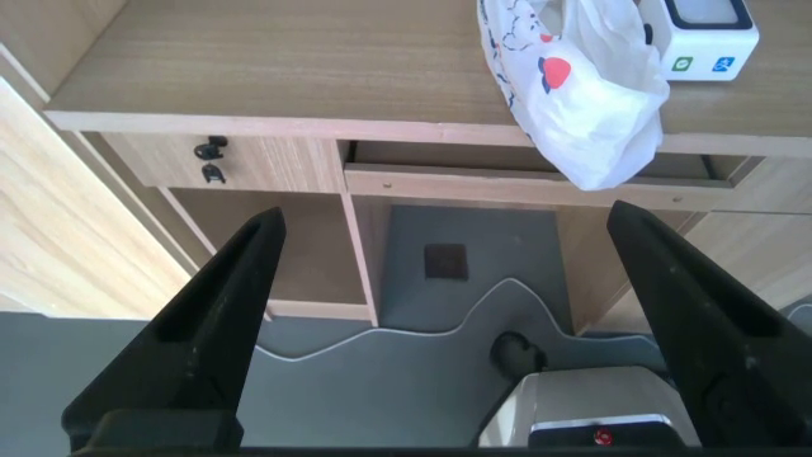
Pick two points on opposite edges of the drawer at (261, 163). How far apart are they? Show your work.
True span ~ 26.9 cm
Edges: (124, 159), (342, 166)
Apparent span = sqrt((342 - 124)**2 + (166 - 159)**2) = 218 px
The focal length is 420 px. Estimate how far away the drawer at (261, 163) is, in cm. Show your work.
Depth = focal length * true span / apparent span = 420 * 26.9 / 218 = 51.8 cm
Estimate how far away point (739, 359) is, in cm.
7.8
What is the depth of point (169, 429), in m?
0.06
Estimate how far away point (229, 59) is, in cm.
48.0
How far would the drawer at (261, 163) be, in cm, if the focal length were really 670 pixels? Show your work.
Depth = focal length * true span / apparent span = 670 * 26.9 / 218 = 82.7 cm
